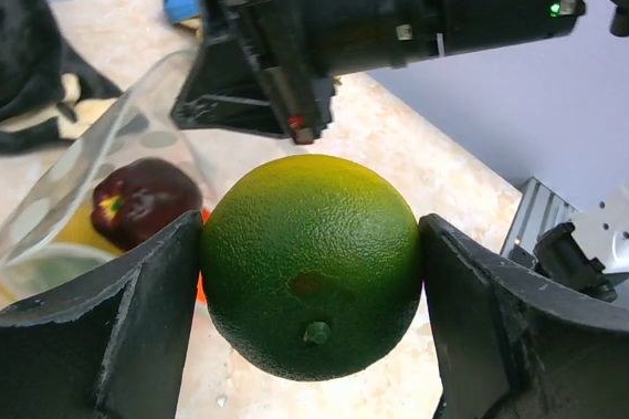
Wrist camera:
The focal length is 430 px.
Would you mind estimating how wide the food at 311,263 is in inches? 2.4
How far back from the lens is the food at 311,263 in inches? 4.4
